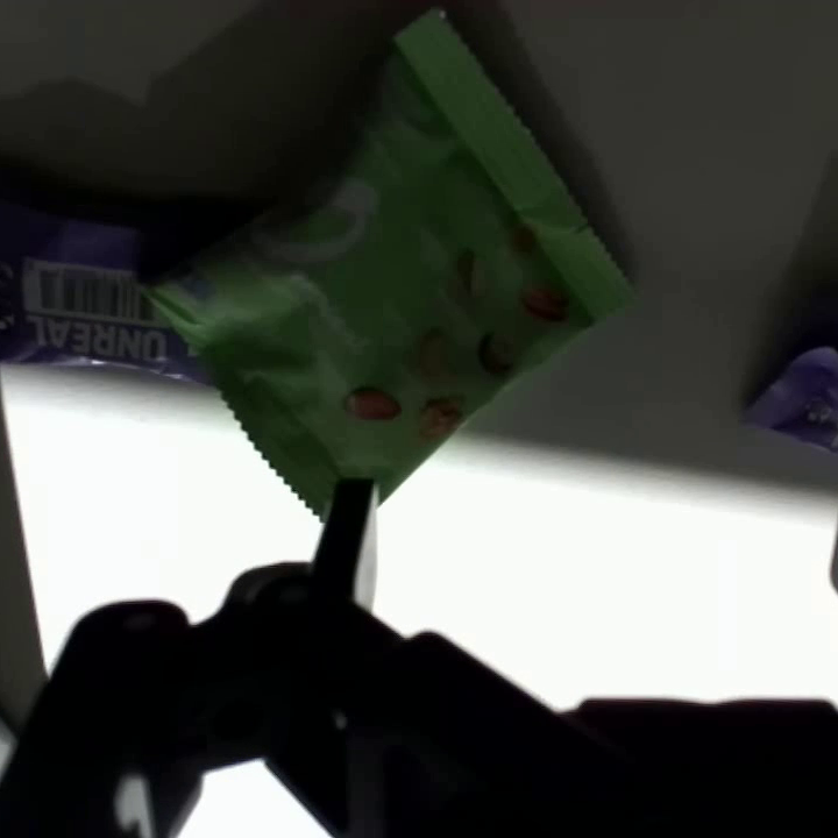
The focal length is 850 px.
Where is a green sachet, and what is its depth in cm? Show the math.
Pixel: (363, 315)
Endpoints: (226, 400), (537, 147)
Apparent span = √((537 − 226)² + (400 − 147)²) = 401 px
True span ≈ 9.7 cm
Distance = focal length × true span / apparent span = 850 × 9.7 / 401 = 20.6 cm
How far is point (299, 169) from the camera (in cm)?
20.5
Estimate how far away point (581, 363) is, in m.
0.238
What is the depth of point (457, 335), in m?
0.211
